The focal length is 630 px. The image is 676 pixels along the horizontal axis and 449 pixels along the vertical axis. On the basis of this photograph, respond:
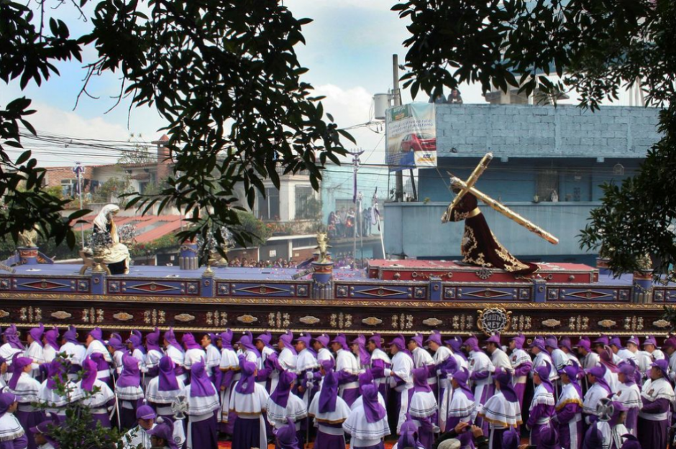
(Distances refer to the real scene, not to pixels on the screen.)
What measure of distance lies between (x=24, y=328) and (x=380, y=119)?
51.7 feet

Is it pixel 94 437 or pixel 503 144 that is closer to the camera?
pixel 94 437

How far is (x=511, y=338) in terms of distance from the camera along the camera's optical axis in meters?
12.8

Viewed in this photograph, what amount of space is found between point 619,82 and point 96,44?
5357mm

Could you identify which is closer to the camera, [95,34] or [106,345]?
[95,34]

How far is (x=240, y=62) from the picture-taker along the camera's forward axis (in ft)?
17.0

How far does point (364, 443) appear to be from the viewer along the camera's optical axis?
805 centimetres

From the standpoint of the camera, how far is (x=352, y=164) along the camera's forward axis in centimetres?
1984

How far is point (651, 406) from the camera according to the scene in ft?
29.8

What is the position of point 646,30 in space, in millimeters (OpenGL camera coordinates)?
(3146, 1978, -6383)

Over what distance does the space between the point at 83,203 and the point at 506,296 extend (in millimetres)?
19903

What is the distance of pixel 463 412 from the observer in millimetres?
8648

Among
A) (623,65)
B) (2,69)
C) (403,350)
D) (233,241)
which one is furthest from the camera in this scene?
(233,241)

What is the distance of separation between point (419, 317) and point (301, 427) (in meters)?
3.65

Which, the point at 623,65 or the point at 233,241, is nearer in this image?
the point at 623,65

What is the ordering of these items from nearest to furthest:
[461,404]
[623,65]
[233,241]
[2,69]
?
[2,69] < [623,65] < [461,404] < [233,241]

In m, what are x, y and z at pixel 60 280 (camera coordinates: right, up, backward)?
(-5.70, -1.15, -12.89)

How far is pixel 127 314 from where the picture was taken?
42.0 ft

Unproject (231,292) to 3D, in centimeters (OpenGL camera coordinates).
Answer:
(-219, -139, -1285)

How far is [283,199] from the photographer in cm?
3475

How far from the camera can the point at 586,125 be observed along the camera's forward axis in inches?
955

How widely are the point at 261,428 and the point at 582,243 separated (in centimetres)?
526

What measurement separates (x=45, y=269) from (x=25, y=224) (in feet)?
37.7
